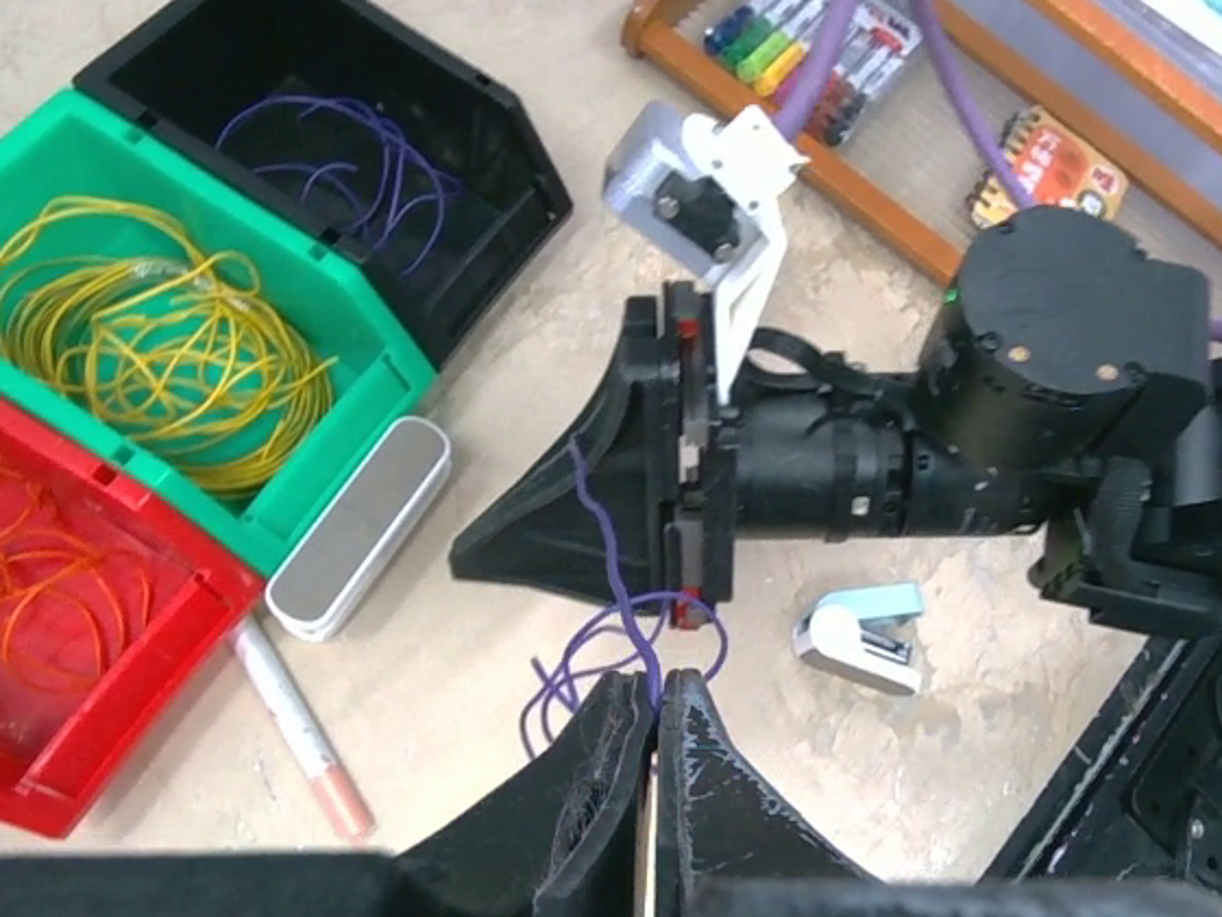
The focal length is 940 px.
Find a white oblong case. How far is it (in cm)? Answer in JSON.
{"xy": [358, 526], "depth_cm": 40.0}
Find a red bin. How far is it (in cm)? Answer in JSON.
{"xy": [99, 722], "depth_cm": 34.9}
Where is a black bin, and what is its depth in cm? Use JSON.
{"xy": [491, 164], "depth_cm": 47.4}
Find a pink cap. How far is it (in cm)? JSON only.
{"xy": [343, 802], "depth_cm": 39.4}
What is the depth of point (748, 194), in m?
0.244
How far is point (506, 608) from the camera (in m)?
0.443
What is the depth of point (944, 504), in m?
0.299
